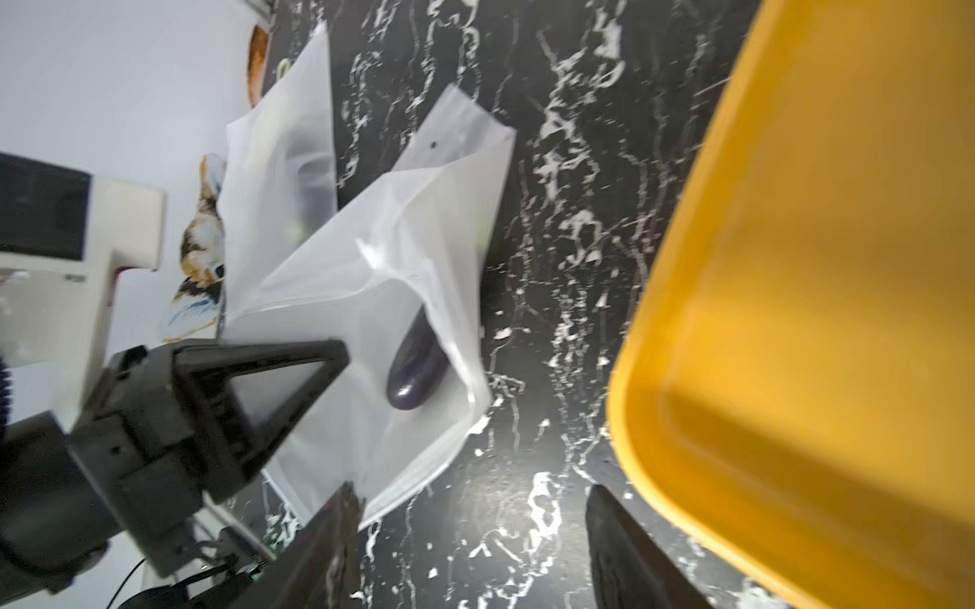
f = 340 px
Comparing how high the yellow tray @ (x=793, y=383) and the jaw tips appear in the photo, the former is higher.
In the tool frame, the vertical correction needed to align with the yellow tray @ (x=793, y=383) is 3.4 centimetres down.
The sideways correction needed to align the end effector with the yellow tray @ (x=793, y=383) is 18.0 centimetres to the right.
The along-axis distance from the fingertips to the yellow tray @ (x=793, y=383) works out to 9.4 centimetres.
